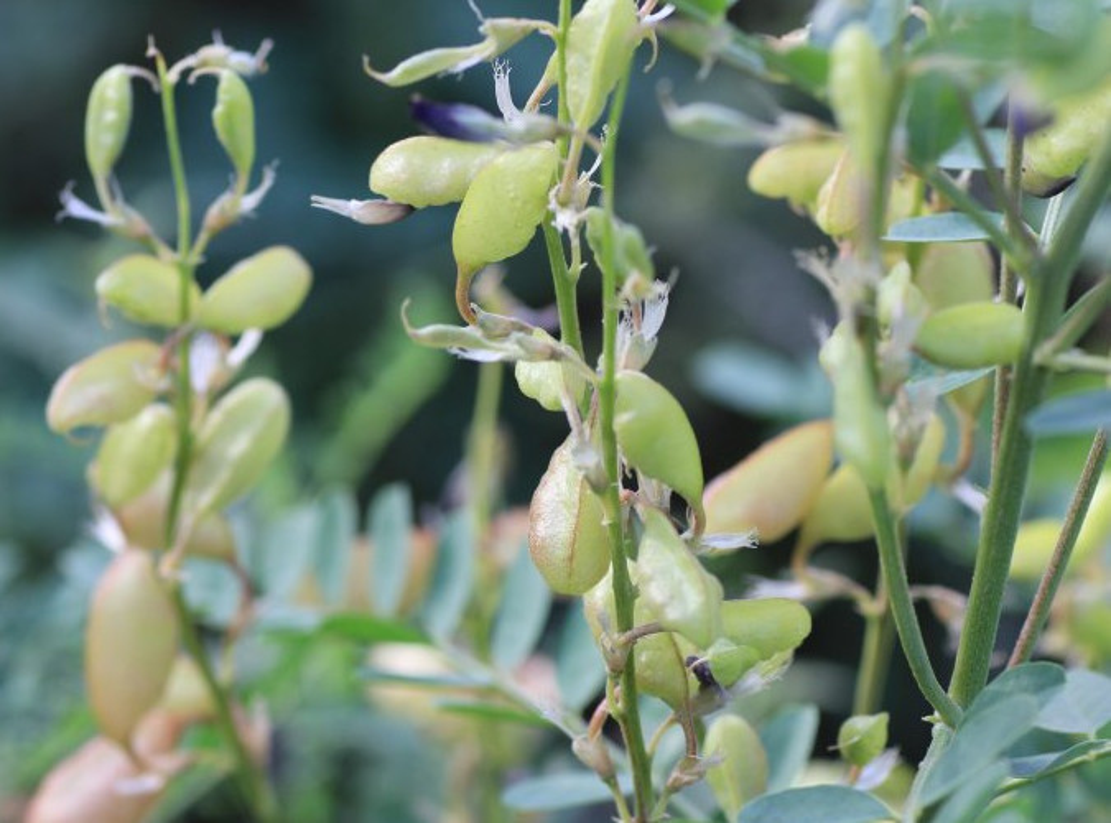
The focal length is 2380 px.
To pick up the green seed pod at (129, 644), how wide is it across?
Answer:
1.2cm
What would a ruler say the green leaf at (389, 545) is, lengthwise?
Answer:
2.0cm
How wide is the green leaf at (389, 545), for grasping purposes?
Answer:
0.6cm
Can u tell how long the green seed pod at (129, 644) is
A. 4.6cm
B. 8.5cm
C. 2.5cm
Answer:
C
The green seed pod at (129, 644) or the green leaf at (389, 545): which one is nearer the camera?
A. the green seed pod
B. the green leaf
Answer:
A
